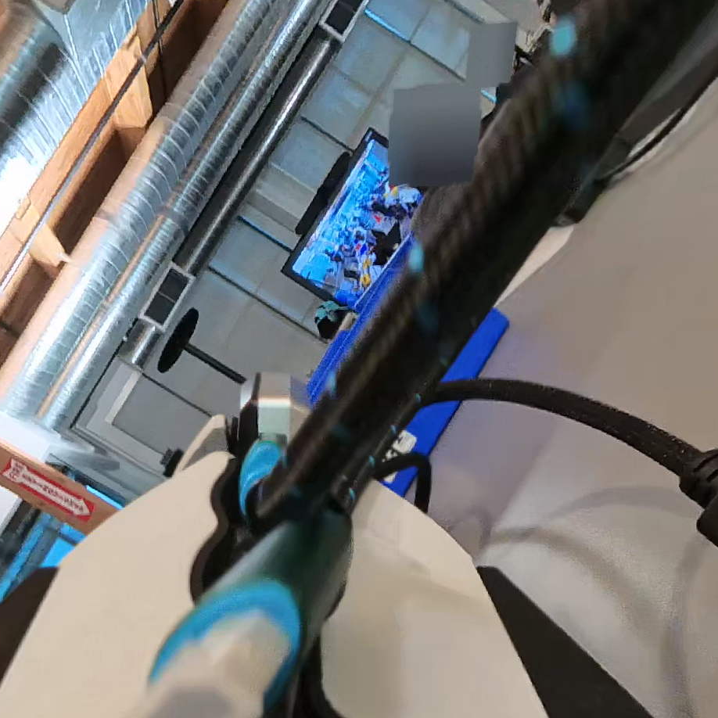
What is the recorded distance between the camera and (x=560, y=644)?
0.08 metres

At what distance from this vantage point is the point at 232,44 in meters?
5.28

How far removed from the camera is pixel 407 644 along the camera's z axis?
0.08 metres

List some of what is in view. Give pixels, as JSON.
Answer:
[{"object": "blue bin", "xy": [467, 367]}, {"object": "clear cap", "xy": [199, 683]}]

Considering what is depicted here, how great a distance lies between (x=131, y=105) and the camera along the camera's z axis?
4.86 meters

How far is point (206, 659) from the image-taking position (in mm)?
52

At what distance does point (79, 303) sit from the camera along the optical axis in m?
4.66

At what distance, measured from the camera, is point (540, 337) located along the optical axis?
1.435ft

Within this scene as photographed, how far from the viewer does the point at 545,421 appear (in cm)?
34.2
